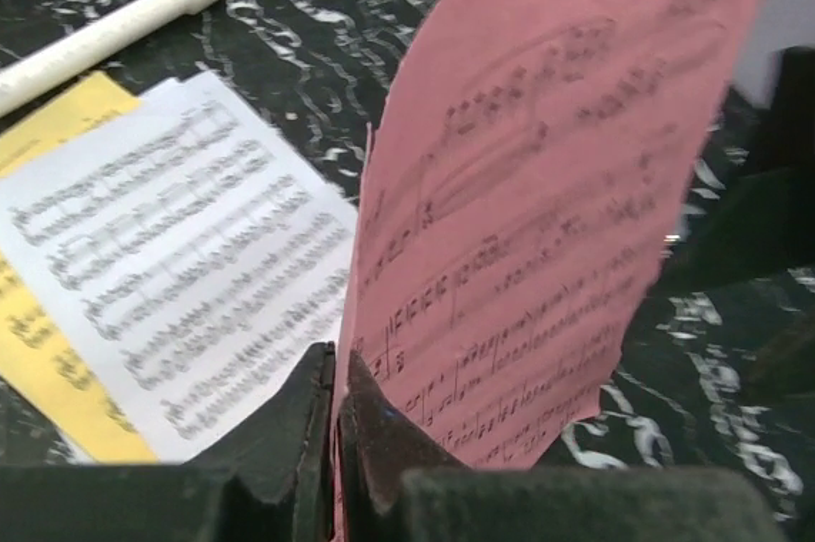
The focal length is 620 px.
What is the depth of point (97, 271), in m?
0.41
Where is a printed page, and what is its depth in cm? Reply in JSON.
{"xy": [171, 230], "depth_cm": 43.4}
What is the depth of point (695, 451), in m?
0.42
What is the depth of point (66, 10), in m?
0.51
